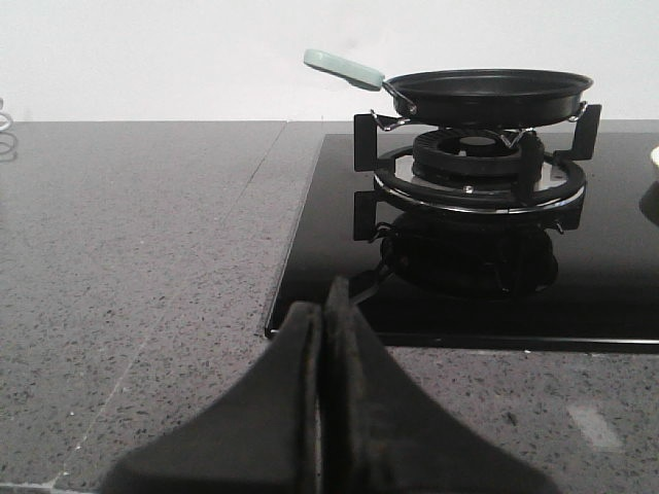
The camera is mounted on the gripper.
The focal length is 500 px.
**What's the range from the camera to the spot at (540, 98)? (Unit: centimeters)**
35.7

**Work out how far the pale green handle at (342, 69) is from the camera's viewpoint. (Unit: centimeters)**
37.2

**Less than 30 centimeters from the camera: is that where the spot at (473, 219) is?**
No

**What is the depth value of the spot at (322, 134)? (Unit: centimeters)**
65.9

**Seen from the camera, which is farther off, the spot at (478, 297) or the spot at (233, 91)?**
spot at (233, 91)

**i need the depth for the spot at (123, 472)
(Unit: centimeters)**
5.3

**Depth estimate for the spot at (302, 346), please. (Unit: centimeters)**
9.6

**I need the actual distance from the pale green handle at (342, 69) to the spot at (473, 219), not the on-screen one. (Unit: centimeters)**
14.7

